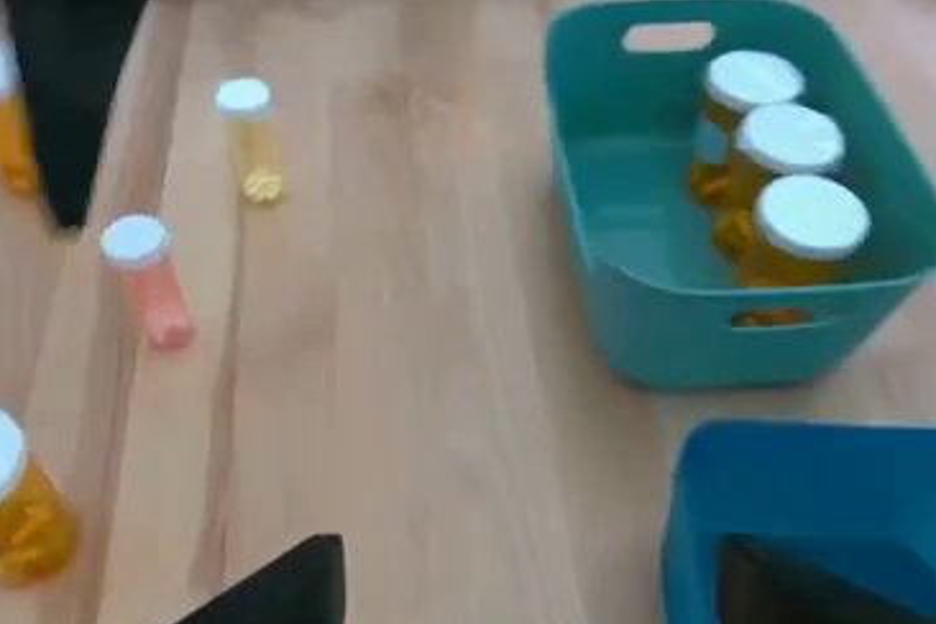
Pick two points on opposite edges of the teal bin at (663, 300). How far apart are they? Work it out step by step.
True size ≈ 17.0 cm
Opposite edges: (566, 205), (925, 171)
Apparent size = √((925 − 566)² + (205 − 171)²) = 361 px
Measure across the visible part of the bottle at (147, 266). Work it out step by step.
True size ≈ 6.4 cm
Opposite edges: (123, 217), (186, 343)
Apparent size = √((186 − 123)² + (343 − 217)²) = 141 px
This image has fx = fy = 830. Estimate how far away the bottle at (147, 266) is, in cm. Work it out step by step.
Depth = focal length × true size / apparent size = 830 × 6.4 / 141 = 37.7 cm
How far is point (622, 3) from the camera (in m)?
0.413
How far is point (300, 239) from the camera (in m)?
0.431
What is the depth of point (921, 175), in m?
0.338
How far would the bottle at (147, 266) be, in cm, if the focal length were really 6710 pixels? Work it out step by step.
Depth = focal length × true size / apparent size = 6710 × 6.4 / 141 = 304.6 cm
